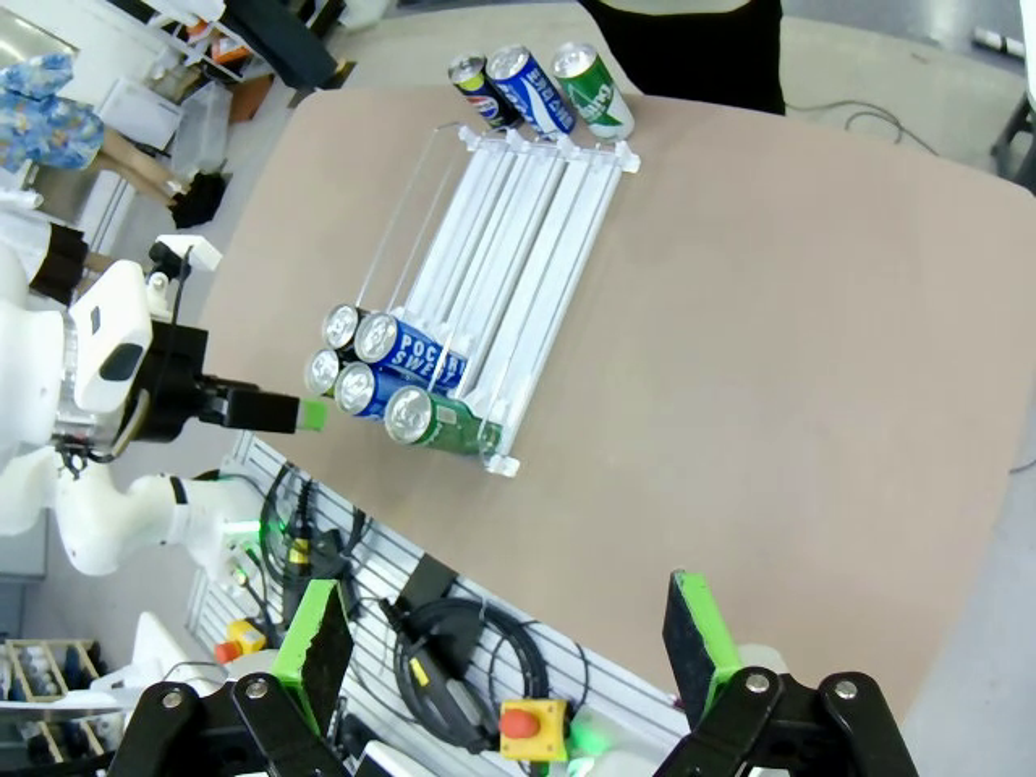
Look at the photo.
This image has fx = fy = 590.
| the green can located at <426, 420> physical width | 5 cm. |
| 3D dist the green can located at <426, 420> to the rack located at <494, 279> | 23 cm. |
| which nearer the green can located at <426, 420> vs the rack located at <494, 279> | The green can. |
